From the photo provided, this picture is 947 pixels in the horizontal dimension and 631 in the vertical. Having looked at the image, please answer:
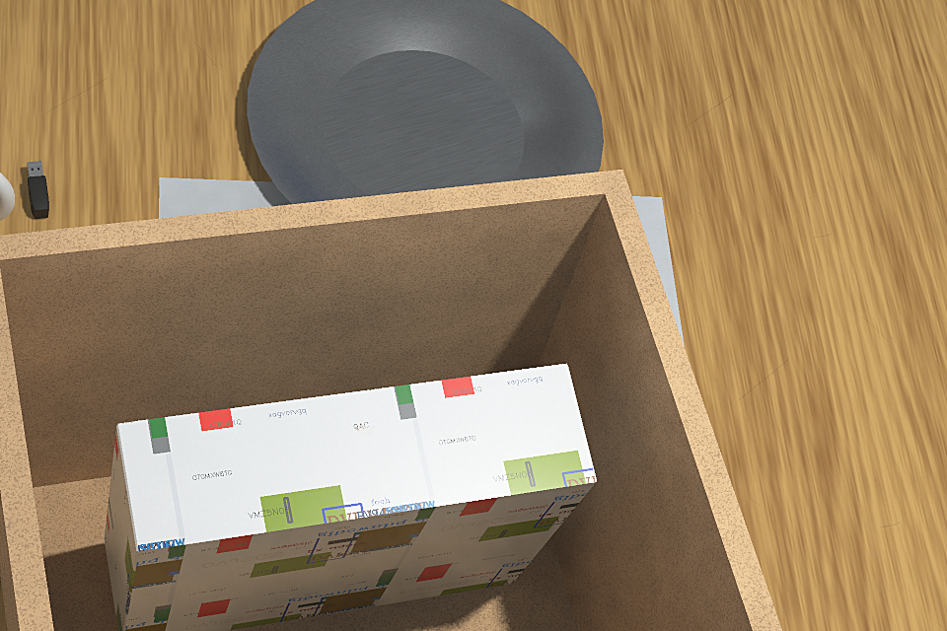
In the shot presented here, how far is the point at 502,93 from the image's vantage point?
3.933ft

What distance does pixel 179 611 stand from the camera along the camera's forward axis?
0.93m

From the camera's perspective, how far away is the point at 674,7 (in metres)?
1.27

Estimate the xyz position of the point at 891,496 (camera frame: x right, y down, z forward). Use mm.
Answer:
(237, 103, 1096)

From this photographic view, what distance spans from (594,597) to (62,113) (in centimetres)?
43.0

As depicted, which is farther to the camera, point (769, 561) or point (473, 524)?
point (769, 561)

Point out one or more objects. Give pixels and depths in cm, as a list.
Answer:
- box (340, 500): 84.3 cm
- plug (37, 190): 109.4 cm

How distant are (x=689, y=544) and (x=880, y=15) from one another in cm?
56.8

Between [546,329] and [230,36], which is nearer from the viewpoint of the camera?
[546,329]

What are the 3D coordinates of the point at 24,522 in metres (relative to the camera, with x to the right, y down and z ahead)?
(-0.177, 0.081, 0.762)

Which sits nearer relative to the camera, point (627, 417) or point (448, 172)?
point (627, 417)

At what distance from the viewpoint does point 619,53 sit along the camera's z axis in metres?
1.24

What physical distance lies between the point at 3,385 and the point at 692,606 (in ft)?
1.02

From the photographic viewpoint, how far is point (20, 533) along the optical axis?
2.490 feet

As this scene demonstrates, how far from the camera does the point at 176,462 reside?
0.83 metres

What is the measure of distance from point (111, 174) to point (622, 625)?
0.41 m

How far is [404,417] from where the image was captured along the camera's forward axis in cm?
86.5

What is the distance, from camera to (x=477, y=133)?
1.18 m
